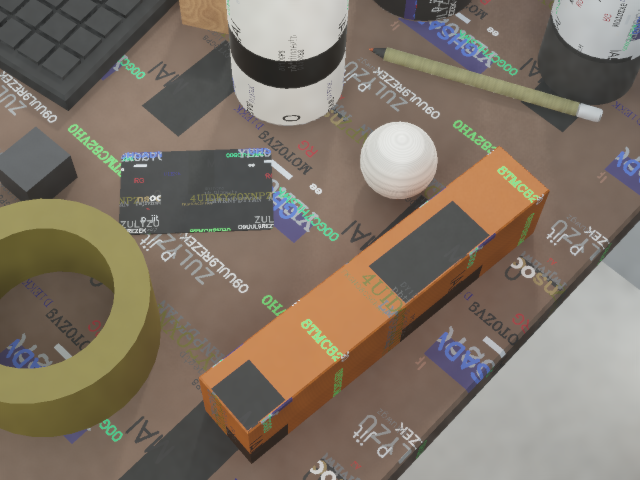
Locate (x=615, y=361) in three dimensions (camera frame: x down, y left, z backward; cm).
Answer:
(16.1, -39.2, -145.1)

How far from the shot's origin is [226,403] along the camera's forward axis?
51.0 centimetres

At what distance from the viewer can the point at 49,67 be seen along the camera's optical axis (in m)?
0.639

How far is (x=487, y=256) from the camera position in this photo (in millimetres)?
577

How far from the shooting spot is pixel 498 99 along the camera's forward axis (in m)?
0.655

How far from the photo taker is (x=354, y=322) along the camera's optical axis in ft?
1.743

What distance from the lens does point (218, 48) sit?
66.9cm

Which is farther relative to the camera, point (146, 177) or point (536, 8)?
point (536, 8)

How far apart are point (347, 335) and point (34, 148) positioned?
0.691 feet

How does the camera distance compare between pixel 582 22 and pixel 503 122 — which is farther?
pixel 503 122

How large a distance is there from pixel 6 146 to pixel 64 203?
0.096 m

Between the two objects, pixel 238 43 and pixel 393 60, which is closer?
pixel 238 43

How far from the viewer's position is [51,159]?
1.973 ft

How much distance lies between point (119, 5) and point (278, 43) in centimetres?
14.0

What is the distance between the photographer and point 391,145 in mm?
587

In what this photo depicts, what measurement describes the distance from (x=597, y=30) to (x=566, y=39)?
25mm

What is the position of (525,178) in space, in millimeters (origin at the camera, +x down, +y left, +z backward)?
(-32, -108, -573)
